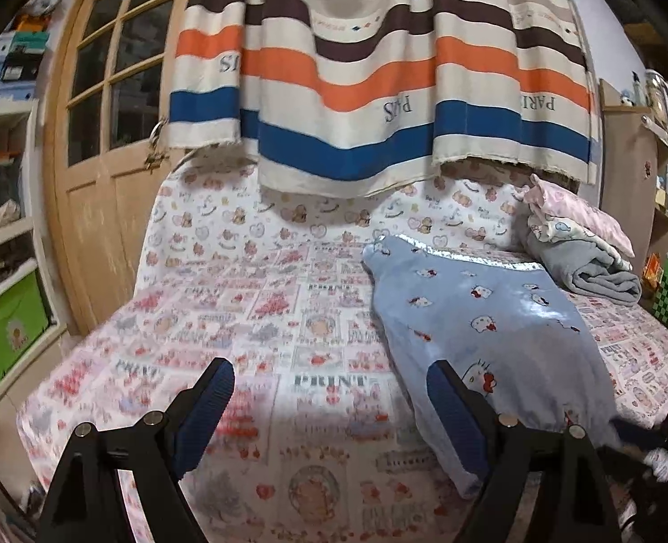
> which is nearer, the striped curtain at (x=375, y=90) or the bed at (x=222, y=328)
the bed
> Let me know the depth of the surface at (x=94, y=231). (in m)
approx. 0.717 m
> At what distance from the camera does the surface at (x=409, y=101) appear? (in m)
approx. 0.448 m
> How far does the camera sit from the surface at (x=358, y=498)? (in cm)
approx. 10.9 cm
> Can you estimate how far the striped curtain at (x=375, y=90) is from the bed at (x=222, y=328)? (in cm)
approx. 41.9 cm
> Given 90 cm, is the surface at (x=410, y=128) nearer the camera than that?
yes
